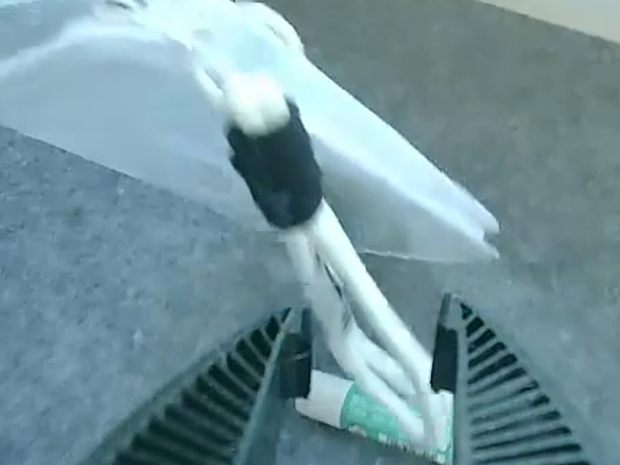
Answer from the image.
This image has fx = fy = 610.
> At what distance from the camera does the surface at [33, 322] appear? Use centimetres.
Roughly 33.1 cm.
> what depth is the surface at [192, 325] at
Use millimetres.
Roughly 317 mm.
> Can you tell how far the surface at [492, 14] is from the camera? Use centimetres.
Roughly 48.5 cm.
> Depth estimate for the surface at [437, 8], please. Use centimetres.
Roughly 49.9 cm.
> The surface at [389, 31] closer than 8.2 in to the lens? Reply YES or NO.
NO.
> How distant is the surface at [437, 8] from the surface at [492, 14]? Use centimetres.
Roughly 4.6 cm.
